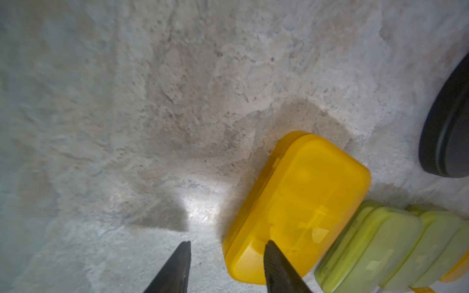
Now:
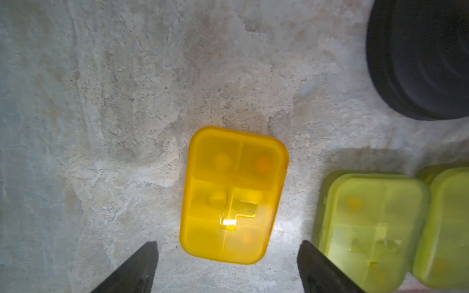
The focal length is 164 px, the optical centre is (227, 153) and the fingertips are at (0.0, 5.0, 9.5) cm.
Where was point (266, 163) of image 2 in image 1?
[347, 191]
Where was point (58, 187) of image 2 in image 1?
[8, 163]
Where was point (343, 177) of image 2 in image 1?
[382, 209]
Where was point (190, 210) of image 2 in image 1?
[257, 230]
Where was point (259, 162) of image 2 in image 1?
[341, 188]
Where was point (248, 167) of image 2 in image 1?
[331, 192]
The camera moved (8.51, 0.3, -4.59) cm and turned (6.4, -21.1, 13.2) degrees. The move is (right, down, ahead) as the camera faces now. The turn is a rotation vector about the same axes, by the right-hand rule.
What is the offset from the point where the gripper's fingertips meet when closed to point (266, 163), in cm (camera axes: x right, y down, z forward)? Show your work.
Match in image 1: (347, 191)
Lens distortion: small
With the camera's turn undone = (347, 191) rotated by (-6.4, 21.1, -13.2) degrees = (503, 182)
Disparity in x = 503 - 266 = 237 px
Pixels from centre = 503 - 227 = 276 px
Depth = (focal length × move right - pixels from centre × move ahead) / disparity = (164 × 8.51 - 276 × (-4.59)) / 237 = (1395.64 - (-1266.84)) / 237 = 2662.48 / 237 = 11.2 cm
Right of the camera = (x - centre x) × depth / focal length = (266 - 227) × 11.2 / 164 = 2.7 cm
Down from the camera = (y - centre y) × depth / focal length = (163 - 153) × 11.2 / 164 = 0.7 cm
Offset = (right, down, depth) - fingertips = (2.7, 0.7, 11.2) - (0.0, 5.0, 9.5) = (2.7, -4.3, 1.7) cm
Would closing now pinch that exact spot? no
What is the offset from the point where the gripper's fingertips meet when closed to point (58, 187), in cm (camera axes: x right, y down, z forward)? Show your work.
Match in image 1: (8, 163)
Lens distortion: small
With the camera's turn undone = (8, 163) rotated by (-6.4, 21.1, -13.2) degrees = (128, 207)
Disparity in x = 128 - 58 = 70 px
Pixels from centre = 128 - 227 = -99 px
Depth = (focal length × move right - pixels from centre × move ahead) / disparity = (164 × 8.51 - (-99) × (-4.59)) / 70 = (1395.64 - 454.41) / 70 = 941.23 / 70 = 13.4 cm
Right of the camera ≈ -13.9 cm
Down from the camera ≈ 2.6 cm
Offset = (right, down, depth) - fingertips = (-13.9, 2.6, 13.4) - (0.0, 5.0, 9.5) = (-13.9, -2.4, 3.9) cm
Would closing now pinch that exact spot? no
